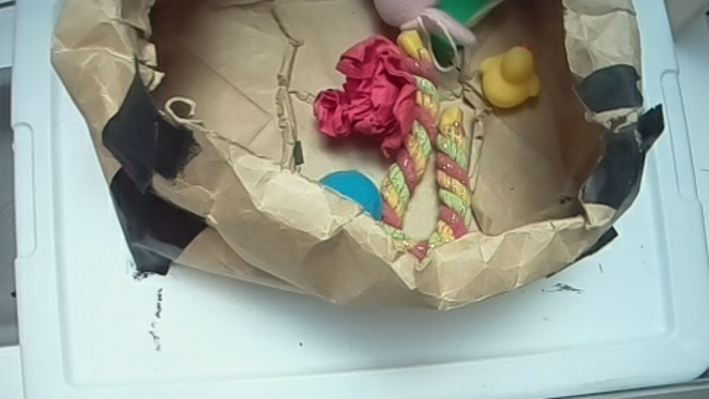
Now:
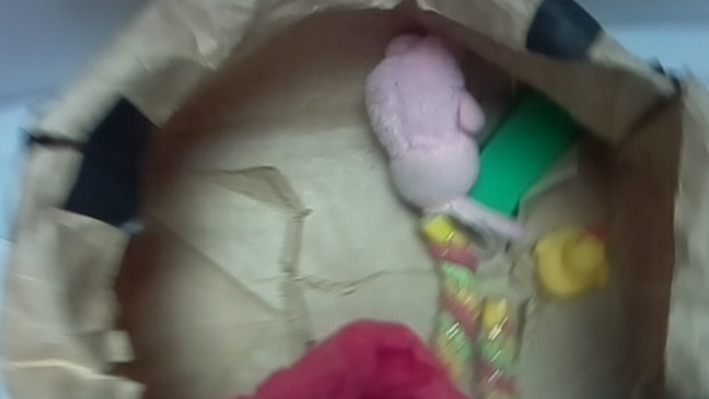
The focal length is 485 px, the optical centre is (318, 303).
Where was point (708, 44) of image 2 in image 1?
out of view
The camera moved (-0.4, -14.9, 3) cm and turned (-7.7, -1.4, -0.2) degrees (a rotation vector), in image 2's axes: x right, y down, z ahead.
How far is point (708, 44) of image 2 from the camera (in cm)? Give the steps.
Match in image 1: out of view, so can't triangulate
Depth ≈ 23.7 cm
